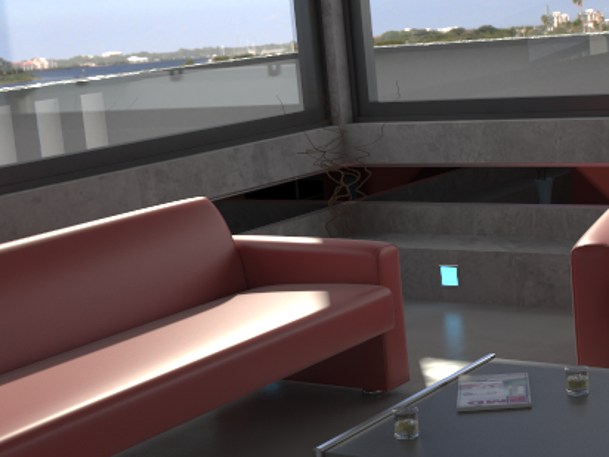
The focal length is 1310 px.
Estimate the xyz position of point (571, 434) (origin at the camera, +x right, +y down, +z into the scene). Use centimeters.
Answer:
(76, 59, 371)

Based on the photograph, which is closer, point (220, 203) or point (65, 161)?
point (65, 161)

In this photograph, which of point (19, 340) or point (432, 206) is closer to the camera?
point (19, 340)

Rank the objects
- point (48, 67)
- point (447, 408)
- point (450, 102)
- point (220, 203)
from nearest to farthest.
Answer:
point (447, 408), point (48, 67), point (220, 203), point (450, 102)

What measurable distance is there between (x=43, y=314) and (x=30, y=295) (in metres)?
0.09

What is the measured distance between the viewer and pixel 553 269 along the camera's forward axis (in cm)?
686

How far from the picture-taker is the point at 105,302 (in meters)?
5.32

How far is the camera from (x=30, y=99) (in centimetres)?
631

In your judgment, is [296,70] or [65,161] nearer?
[65,161]

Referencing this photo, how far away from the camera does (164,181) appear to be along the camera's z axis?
682cm

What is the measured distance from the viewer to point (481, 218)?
752 cm

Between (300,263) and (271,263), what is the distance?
0.56 feet

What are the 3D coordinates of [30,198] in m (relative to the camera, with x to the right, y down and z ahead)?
(-1.25, -0.14, 6.14)

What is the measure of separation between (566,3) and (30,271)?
3.51 metres

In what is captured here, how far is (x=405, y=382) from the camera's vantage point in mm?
5725

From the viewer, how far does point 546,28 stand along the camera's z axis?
7247mm

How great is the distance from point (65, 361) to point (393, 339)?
4.82ft

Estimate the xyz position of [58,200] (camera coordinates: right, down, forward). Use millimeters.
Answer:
(-1148, -134, 6273)

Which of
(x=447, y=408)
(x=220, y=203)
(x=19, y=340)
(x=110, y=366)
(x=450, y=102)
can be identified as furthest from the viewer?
(x=450, y=102)

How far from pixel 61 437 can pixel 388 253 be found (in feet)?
6.29

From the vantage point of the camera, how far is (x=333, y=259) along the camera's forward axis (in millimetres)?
5653

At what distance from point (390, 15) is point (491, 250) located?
5.51 feet

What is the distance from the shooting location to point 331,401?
18.7 ft
